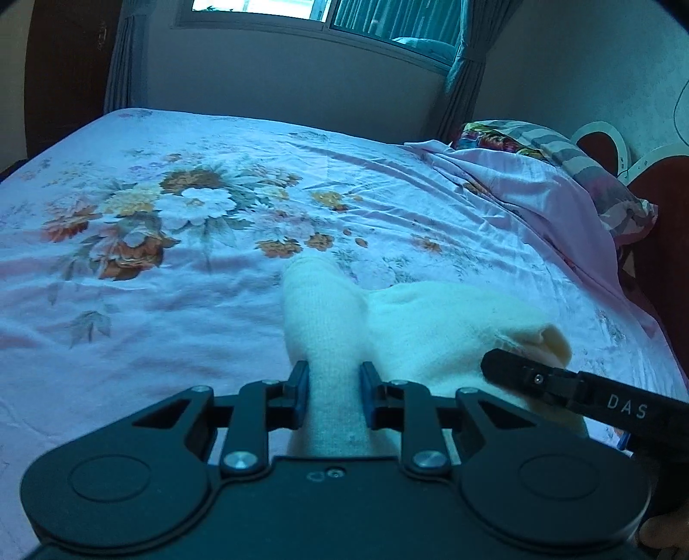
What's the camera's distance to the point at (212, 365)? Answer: Around 0.281 metres
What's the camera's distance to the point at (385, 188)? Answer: Around 0.709 metres
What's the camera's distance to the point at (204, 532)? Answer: Around 0.039 metres
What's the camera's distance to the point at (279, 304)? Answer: Around 0.359 metres
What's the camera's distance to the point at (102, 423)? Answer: Around 0.202 metres
